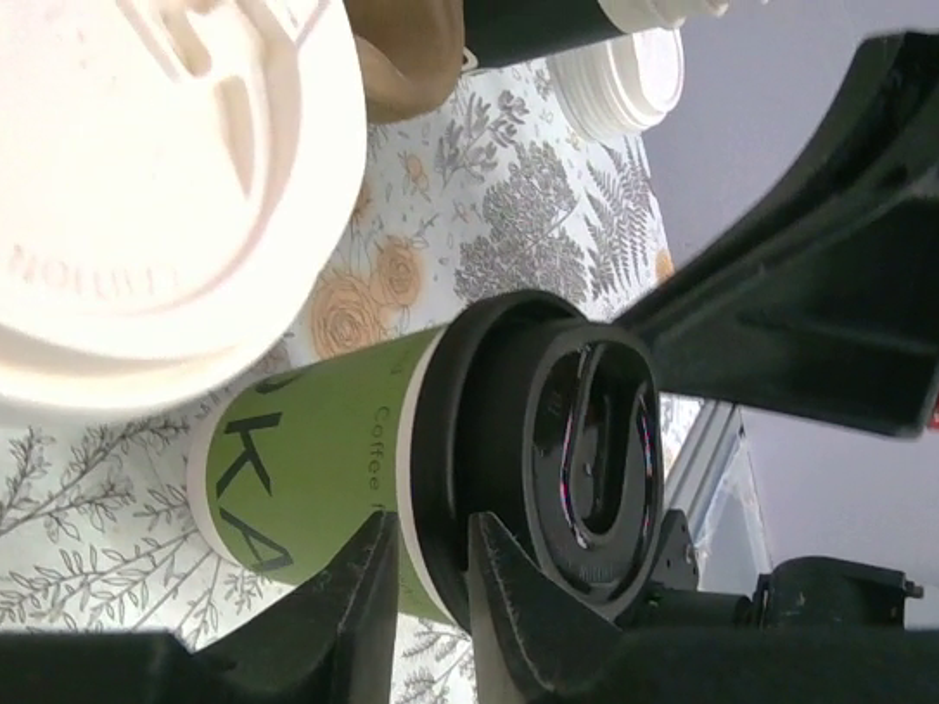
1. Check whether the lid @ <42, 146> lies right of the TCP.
Nope.
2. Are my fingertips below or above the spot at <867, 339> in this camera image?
Below.
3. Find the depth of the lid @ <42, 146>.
About 8.0 centimeters.
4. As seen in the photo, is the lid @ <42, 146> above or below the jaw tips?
Above.
